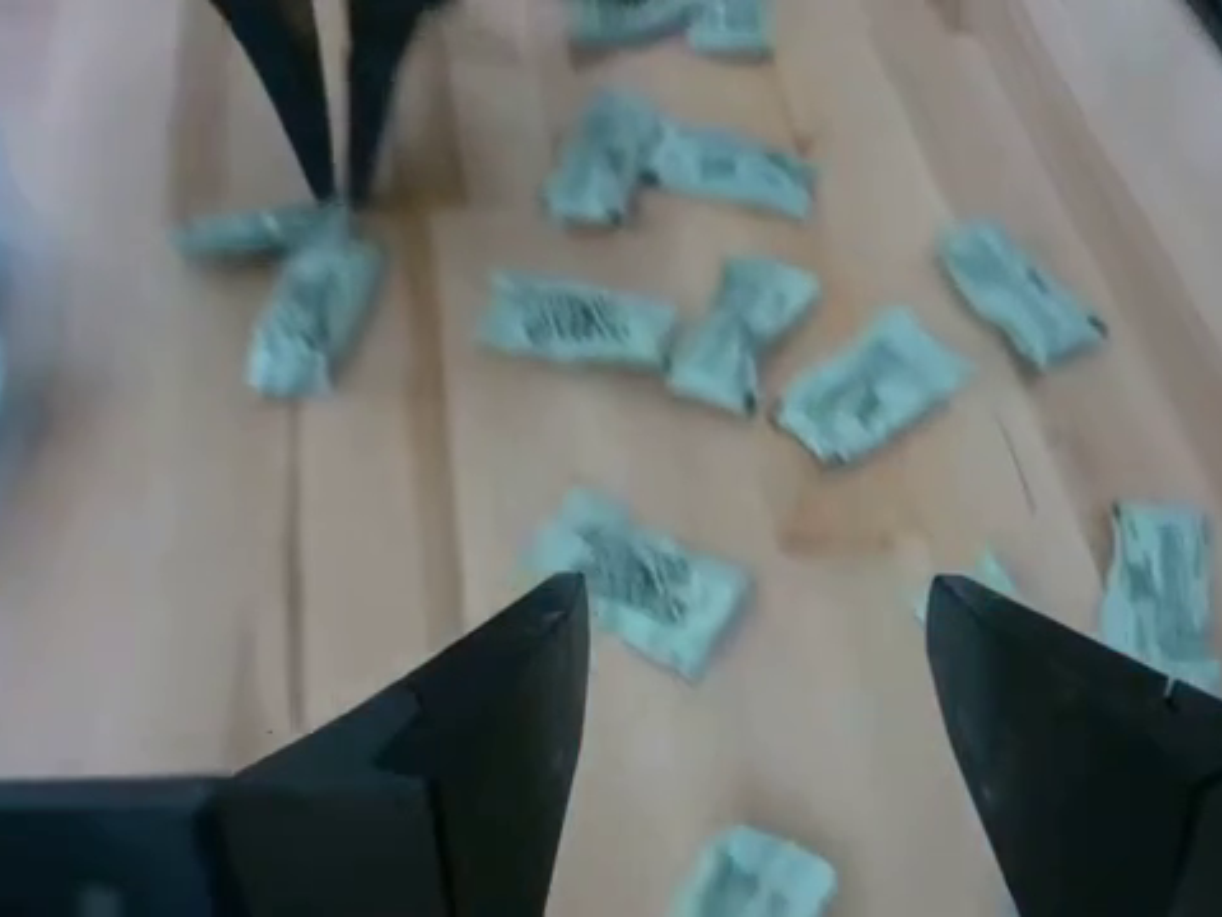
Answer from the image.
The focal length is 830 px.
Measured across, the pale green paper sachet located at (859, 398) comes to 1.2 inches.
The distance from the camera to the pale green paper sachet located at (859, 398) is 9.9 inches.
